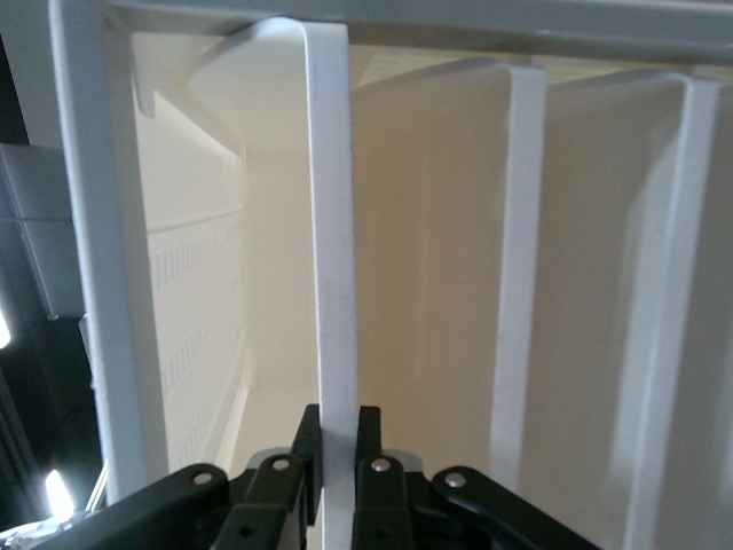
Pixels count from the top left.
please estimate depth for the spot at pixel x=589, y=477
8.2 inches
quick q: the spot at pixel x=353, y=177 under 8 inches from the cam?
yes
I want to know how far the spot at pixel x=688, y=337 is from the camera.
8.2 inches
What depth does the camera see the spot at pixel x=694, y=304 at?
8.0 inches
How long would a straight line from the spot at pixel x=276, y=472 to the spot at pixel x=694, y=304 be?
7.9 inches
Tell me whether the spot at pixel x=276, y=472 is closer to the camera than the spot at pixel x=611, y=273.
yes
